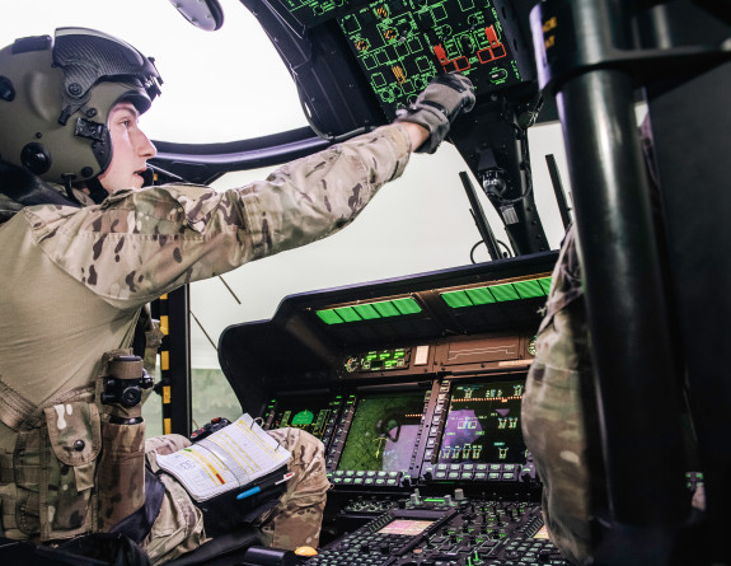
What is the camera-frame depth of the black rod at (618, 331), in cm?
46.9
